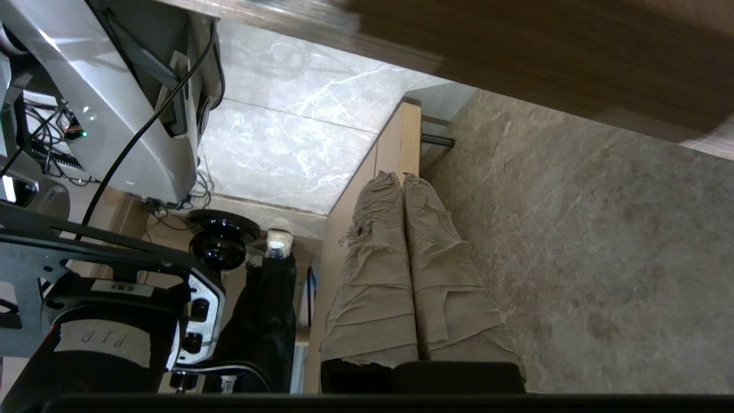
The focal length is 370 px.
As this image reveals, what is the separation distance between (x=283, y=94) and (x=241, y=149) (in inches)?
11.18

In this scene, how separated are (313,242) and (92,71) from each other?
3.996ft

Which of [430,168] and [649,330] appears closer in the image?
[649,330]

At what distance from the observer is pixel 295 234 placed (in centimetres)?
154.4

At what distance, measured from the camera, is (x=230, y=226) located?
4.558 feet

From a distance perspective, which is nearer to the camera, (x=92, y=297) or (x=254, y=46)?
(x=92, y=297)

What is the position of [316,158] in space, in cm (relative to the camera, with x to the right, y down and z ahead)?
(-14.3, -13.3, 101.4)

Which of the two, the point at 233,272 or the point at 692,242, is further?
the point at 233,272

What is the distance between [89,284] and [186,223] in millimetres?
1168

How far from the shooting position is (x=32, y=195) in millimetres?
565

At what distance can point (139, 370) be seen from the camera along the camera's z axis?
0.258m

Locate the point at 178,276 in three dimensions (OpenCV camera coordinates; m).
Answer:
(-0.152, 0.055, 0.294)

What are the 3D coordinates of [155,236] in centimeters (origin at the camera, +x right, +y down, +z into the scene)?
(-75.9, 10.3, 131.2)

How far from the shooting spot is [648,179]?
332 mm

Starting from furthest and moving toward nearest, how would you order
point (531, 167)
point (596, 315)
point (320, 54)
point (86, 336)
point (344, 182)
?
point (344, 182), point (320, 54), point (531, 167), point (596, 315), point (86, 336)

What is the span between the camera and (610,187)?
0.372 metres

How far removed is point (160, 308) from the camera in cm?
28.2

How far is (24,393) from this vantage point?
0.226m

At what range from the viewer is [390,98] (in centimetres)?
77.0

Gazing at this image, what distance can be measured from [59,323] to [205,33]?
1.824 feet

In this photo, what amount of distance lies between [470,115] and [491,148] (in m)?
0.132

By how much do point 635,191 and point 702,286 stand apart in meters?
0.101

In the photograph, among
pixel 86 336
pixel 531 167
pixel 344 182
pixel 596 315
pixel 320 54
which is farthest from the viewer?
pixel 344 182
